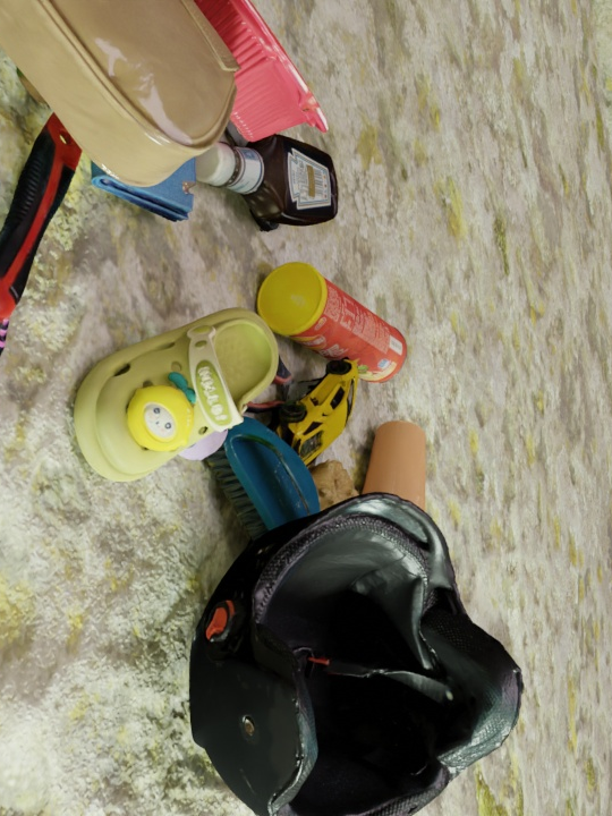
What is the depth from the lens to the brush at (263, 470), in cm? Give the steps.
Opposite edges: (245, 417), (303, 517)
True size parallel to the image plane ≈ 10.1 cm
Size in the image = sqrt((303 - 245)^2 + (517 - 417)^2) = 116 px
Focal length ≈ 1040 px
Depth = focal length * true size / size in the image = 1040 * 10.1 / 116 = 90.6 cm
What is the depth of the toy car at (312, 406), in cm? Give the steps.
Opposite edges: (357, 365), (285, 441)
True size parallel to the image plane ≈ 10.2 cm
Size in the image = sqrt((357 - 285)^2 + (441 - 365)^2) = 105 px
Depth = focal length * true size / size in the image = 1040 * 10.2 / 105 = 101.0 cm
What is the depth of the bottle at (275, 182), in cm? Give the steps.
Opposite edges: (197, 181), (337, 181)
True size parallel to the image plane ≈ 12.8 cm
Size in the image = 337 - 197 = 140 px
Depth = focal length * true size / size in the image = 1040 * 12.8 / 140 = 95.1 cm
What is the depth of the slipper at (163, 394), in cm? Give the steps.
Opposite edges: (76, 443), (273, 332)
True size parallel to the image plane ≈ 16.9 cm
Size in the image = sqrt((273 - 76)^2 + (443 - 332)^2) = 226 px
Depth = focal length * true size / size in the image = 1040 * 16.9 / 226 = 77.8 cm
